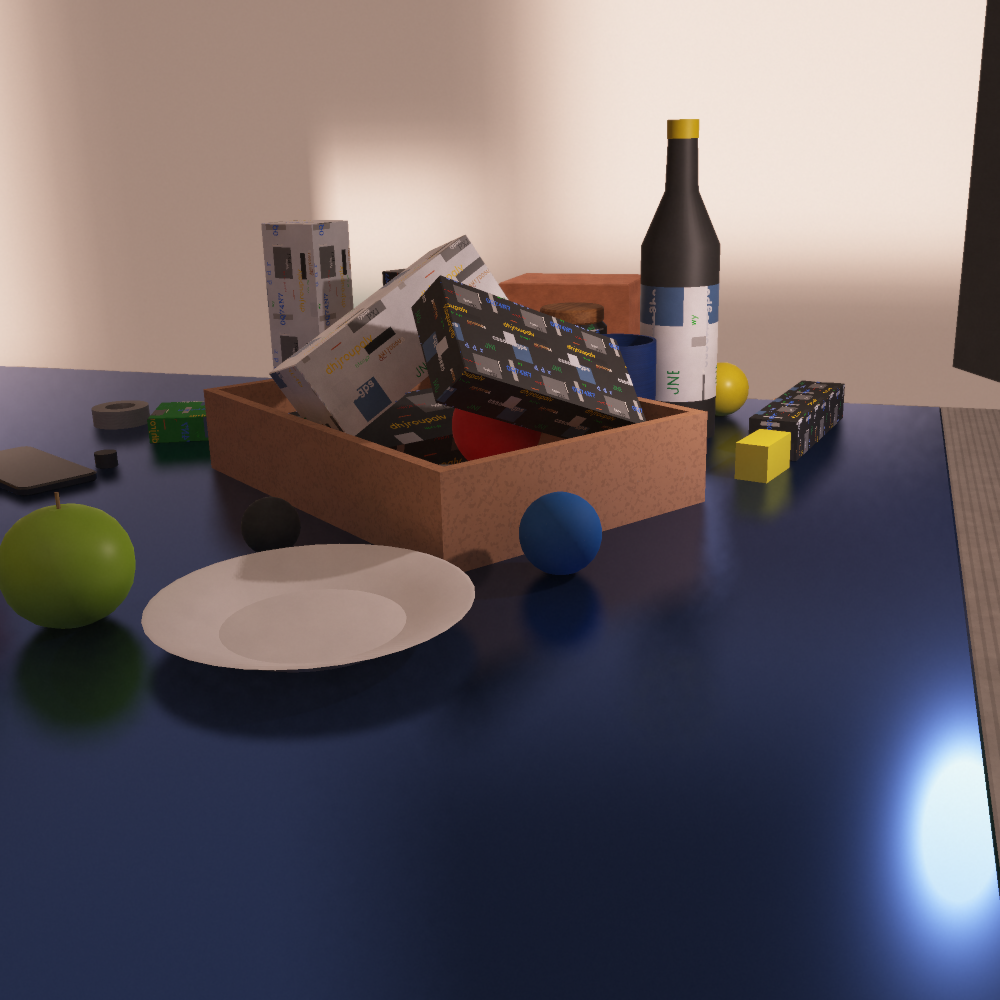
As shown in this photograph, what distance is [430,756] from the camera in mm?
552

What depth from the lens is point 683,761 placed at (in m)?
0.542

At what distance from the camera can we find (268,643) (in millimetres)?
674

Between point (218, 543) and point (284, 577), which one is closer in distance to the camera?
point (284, 577)

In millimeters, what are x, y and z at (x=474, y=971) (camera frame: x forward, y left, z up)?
(407, 9, -168)

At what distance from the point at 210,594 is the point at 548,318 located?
1.174ft

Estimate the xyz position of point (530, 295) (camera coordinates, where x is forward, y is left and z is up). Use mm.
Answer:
(3748, -100, 672)

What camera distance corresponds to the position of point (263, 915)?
0.440m

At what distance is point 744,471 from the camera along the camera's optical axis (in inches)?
38.77

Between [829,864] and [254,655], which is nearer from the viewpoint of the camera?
[829,864]

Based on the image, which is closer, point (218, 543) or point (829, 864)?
point (829, 864)

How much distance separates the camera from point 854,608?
71.2 cm

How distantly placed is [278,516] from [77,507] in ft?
0.487

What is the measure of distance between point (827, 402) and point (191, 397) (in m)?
0.744

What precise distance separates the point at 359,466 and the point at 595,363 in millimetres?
216

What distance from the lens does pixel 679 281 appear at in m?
1.073

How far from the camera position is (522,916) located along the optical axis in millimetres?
436
